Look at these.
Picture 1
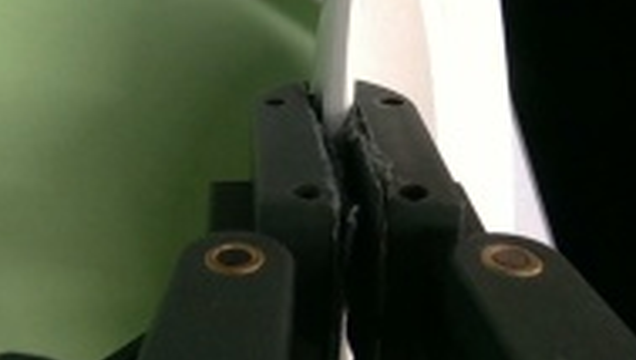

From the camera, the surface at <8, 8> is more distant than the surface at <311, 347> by 48 mm.
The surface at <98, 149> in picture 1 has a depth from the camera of 150 mm.
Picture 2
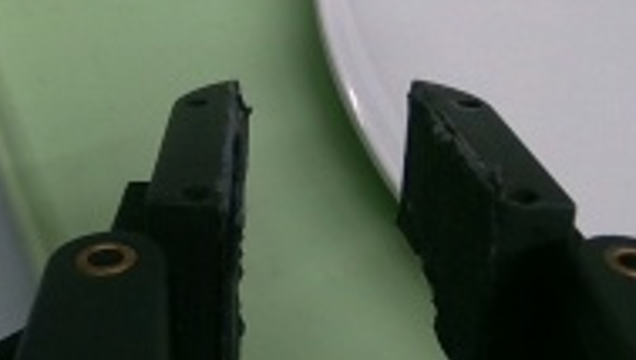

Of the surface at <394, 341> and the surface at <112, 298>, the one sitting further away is the surface at <394, 341>.
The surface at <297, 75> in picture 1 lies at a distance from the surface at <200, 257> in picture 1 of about 180 mm.
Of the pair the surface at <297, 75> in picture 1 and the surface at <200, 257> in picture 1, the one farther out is the surface at <297, 75> in picture 1.
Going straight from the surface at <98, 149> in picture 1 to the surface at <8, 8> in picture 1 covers 34 mm.
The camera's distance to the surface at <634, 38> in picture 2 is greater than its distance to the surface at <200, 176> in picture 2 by 151 mm.
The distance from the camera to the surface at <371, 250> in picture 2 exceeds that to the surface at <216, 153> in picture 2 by 84 mm.
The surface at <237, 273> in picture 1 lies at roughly 71 mm from the camera.
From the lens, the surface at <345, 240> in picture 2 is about 167 mm away.
